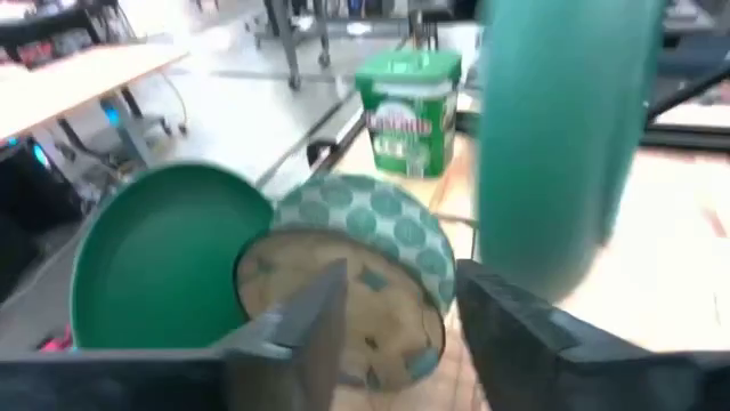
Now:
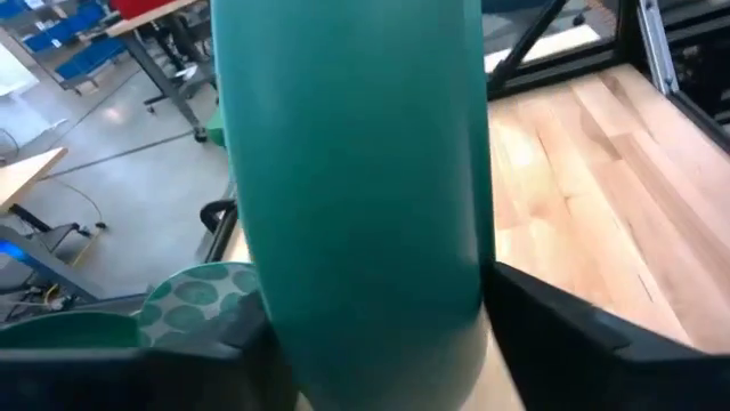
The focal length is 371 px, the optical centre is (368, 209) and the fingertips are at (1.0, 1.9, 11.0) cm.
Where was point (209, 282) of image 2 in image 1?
[352, 191]
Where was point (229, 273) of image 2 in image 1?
[373, 190]
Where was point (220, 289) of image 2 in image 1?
[356, 199]
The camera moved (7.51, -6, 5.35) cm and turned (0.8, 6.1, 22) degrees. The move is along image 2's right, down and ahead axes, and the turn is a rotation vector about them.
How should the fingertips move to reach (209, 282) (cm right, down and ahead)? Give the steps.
Same point in image 1: (352, 191)
Lens distortion: small
With the camera's turn undone = (352, 191) rotated by (-0.8, -6.1, -22) degrees = (308, 211)
Disparity in x = 308 − 209 = 99 px
Pixels from centre = 308 − 368 = -60 px
Depth = (focal length × move right − pixels from centre × move ahead) ÷ disparity = (371 × 7.51 − (-60) × 5.35) ÷ 99 = (2786.21 − (-321)) ÷ 99 = 3107.21 ÷ 99 = 31.4 cm
Right of the camera ≈ -13.6 cm
Down from the camera ≈ 6.3 cm
Offset = (right, down, depth) − fingertips = (-13.6, 6.3, 31.4) − (1.0, 1.9, 11.0) = (-14.6, 4.4, 20.4) cm
Between the fingers? no
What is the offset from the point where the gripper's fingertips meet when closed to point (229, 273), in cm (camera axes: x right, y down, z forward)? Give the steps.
Same point in image 1: (373, 190)
Lens distortion: small
With the camera's turn undone = (373, 190) rotated by (-0.8, -6.1, -22) degrees = (328, 202)
Disparity in x = 328 − 229 = 99 px
Pixels from centre = 328 − 368 = -40 px
Depth = (focal length × move right − pixels from centre × move ahead) ÷ disparity = (371 × 7.51 − (-40) × 5.35) ÷ 99 = (2786.21 − (-214)) ÷ 99 = 3000.21 ÷ 99 = 30.3 cm
Right of the camera = (x − centre x) × depth ÷ focal length = (229 − 368) × 30.3 ÷ 371 = -11.4 cm
Down from the camera = (y − centre y) × depth ÷ focal length = (273 − 209) × 30.3 ÷ 371 = 5.2 cm
Offset = (right, down, depth) − fingertips = (-11.4, 5.2, 30.3) − (1.0, 1.9, 11.0) = (-12.4, 3.3, 19.3) cm
Between the fingers? no
